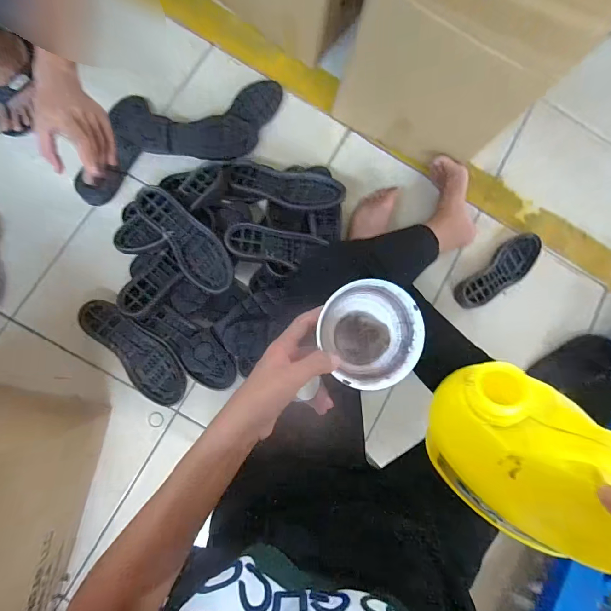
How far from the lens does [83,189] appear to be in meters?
0.747

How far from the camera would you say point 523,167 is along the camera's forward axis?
1053 mm

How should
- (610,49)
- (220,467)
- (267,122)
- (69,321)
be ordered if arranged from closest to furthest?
(220,467)
(69,321)
(267,122)
(610,49)

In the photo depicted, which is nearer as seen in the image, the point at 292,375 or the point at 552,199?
the point at 292,375

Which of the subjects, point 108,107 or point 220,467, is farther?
point 108,107

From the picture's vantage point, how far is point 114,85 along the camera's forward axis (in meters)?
0.757

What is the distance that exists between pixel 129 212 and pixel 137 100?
260 millimetres

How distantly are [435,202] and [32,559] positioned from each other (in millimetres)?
1008

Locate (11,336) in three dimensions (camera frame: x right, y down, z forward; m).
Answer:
(-0.610, 0.064, 0.729)

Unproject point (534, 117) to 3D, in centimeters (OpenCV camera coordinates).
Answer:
(64.0, -52.6, 98.1)

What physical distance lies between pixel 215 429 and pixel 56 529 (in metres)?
0.481

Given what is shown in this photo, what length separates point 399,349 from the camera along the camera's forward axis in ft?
1.312

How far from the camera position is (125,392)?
2.474 feet

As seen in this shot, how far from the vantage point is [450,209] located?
85.3 centimetres

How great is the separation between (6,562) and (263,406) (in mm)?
440

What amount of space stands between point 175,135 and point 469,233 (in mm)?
739

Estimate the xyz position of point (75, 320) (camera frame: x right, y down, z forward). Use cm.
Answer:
(-47.9, 3.2, 73.2)

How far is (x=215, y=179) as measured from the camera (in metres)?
0.777

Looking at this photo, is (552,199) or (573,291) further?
(552,199)

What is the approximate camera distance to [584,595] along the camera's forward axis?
67.8 cm

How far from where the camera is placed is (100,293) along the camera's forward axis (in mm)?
766

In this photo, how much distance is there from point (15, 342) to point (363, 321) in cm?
73.8

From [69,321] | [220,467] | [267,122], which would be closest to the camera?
[220,467]
